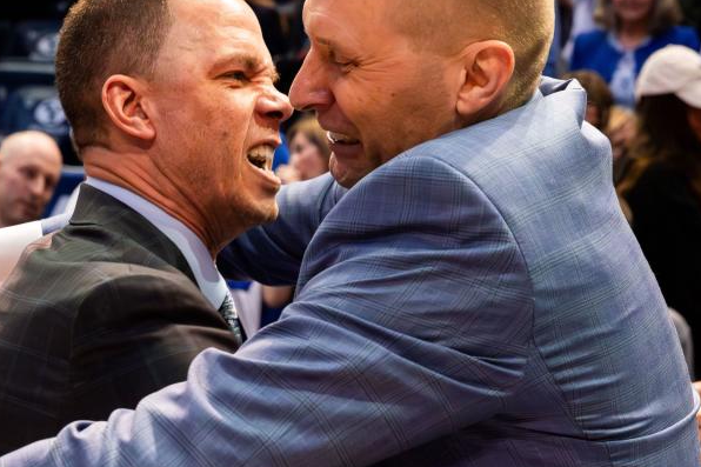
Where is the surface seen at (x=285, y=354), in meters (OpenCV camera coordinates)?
(-0.06, 0.12, 1.64)

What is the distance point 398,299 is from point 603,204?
325mm

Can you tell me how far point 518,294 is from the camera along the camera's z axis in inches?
66.3

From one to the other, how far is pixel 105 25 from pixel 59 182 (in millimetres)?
5372

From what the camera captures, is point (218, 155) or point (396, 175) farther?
point (218, 155)

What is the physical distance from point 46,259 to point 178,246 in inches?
7.6

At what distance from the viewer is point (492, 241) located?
168cm

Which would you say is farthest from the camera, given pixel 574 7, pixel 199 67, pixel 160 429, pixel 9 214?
pixel 574 7

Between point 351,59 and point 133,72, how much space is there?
421 mm

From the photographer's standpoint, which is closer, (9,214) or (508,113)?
(508,113)

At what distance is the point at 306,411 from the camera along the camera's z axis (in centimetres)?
163

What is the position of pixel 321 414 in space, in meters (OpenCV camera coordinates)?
(-0.03, 0.18, 1.63)

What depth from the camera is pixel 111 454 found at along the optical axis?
64.0 inches

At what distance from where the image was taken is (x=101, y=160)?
7.22 ft

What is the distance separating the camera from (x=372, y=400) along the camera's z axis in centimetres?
164

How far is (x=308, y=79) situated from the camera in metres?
1.92

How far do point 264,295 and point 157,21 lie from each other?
4.19 m

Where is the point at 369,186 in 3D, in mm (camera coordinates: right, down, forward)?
(20, -50, 1740)

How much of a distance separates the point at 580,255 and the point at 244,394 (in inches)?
15.6

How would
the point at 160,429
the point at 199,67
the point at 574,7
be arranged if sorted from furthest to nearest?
the point at 574,7, the point at 199,67, the point at 160,429

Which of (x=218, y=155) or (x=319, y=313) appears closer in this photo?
(x=319, y=313)

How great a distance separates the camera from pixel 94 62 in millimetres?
2201

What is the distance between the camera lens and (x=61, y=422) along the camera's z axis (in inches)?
74.9
